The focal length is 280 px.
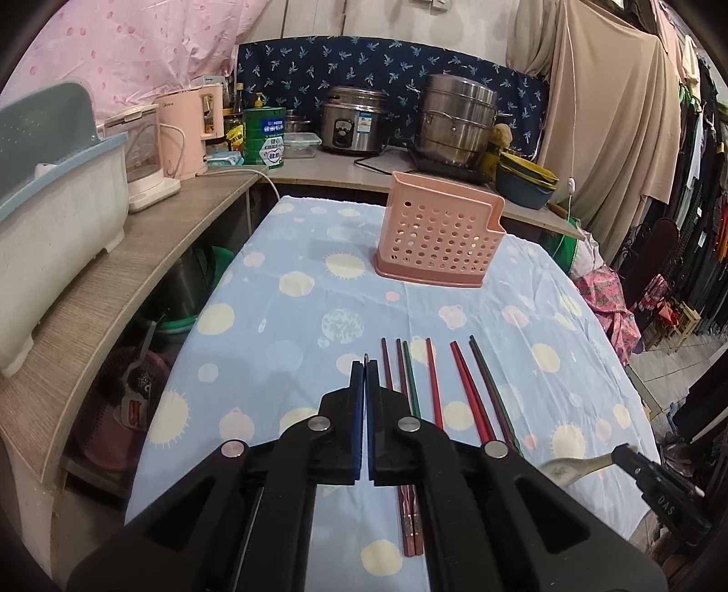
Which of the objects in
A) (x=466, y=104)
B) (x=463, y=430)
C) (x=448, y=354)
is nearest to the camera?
(x=463, y=430)

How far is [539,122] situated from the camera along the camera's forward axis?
2.965ft

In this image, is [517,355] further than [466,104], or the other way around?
[466,104]

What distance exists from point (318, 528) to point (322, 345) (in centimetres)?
19.0

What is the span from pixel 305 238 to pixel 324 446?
41.7 centimetres

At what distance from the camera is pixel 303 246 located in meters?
0.439

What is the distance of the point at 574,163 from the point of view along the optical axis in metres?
0.937

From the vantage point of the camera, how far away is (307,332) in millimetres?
313

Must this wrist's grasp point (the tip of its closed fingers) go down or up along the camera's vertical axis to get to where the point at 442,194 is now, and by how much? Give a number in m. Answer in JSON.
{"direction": "up", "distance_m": 0.162}

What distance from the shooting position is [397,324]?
34.3 cm

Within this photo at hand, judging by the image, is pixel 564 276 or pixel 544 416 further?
pixel 564 276

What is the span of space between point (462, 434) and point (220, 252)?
0.740m

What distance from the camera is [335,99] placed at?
799 mm

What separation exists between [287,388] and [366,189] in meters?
0.578

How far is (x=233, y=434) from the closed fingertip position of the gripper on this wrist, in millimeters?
168

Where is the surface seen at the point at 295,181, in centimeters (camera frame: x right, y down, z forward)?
(-18.2, -30.0, 67.7)

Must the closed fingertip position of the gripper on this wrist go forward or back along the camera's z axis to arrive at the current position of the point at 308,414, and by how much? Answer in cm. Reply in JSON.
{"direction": "forward", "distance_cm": 10.9}

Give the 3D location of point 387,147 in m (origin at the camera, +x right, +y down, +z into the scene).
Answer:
(0.102, -0.668, 1.143)

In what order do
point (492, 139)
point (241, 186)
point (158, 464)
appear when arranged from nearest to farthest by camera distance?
point (158, 464) < point (241, 186) < point (492, 139)

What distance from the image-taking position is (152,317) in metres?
0.480

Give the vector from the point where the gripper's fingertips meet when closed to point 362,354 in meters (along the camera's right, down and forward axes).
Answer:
(-0.002, 0.030, 0.171)

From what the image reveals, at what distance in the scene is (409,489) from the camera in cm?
19.4

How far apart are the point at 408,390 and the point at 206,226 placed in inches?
16.00

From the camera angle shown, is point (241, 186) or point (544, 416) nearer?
point (544, 416)

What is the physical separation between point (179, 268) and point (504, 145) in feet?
3.783

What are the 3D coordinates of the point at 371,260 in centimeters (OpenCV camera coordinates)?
(1.0, -5.6, 44.2)

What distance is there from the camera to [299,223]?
49.5 cm
